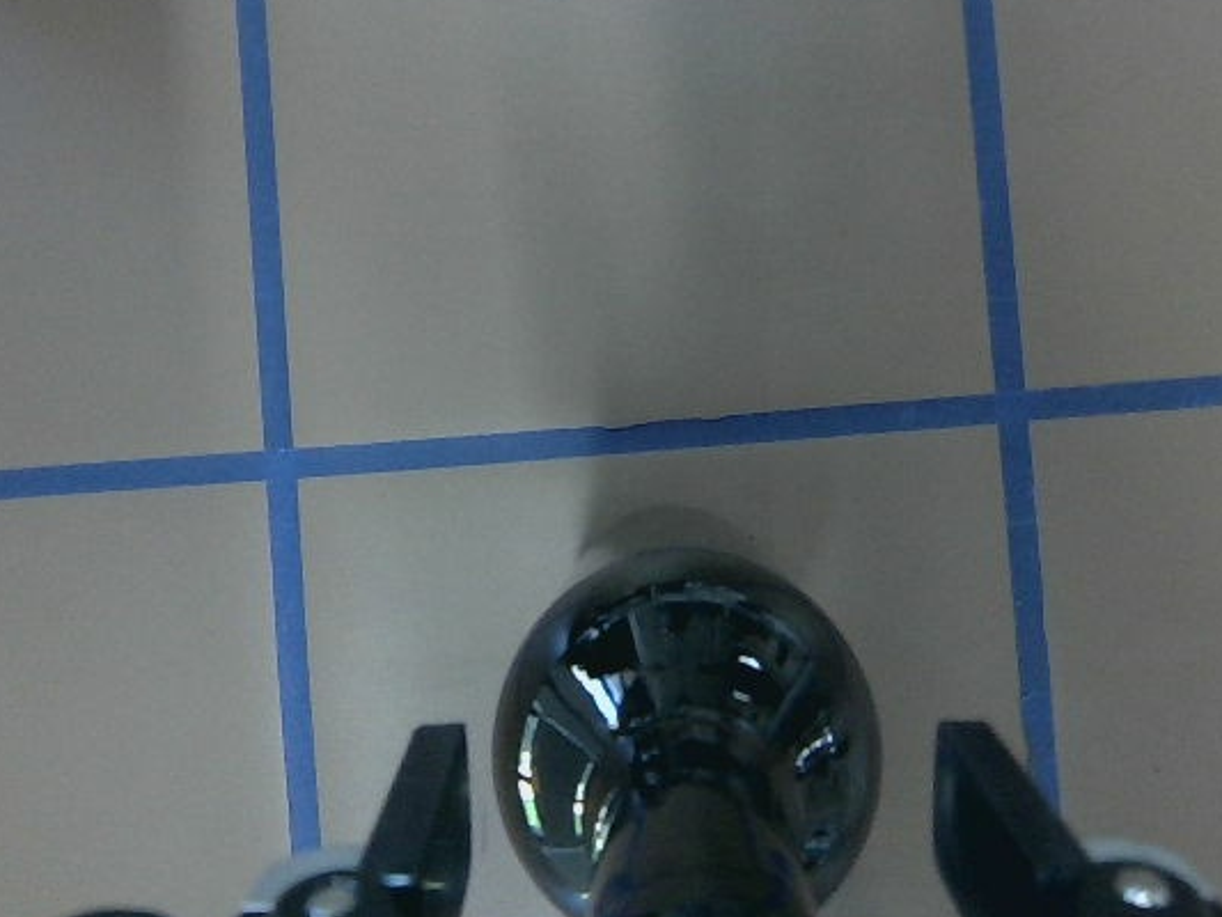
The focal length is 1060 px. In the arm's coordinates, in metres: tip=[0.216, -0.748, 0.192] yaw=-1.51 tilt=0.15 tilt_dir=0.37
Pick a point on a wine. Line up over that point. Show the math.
Wine: at (686, 720)
Where the gripper would land: (694, 727)
Gap right in the picture ≈ -0.001 m
Gap up in the picture ≈ 0.000 m
Picture right, in the arm's axes = (cos(yaw), sin(yaw)) = (cos(-1.51), sin(-1.51)) = (0.061, -0.998)
Picture up, in the arm's axes = (-sin(yaw), cos(yaw)) = (0.998, 0.061)
Move = gap right × picture right + gap up × picture up = -0.001 × (0.061, -0.998) + 0.000 × (0.998, 0.061) = (0.000, 0.001) m
New position = tip + move = (0.216, -0.748) + (0.000, 0.001) = (0.216, -0.747) m
Length of the move = √(0.000² + 0.001²) = 0.001 m
Lined up before moving (within 0.02 m)? 0.001 < 0.02, so yes
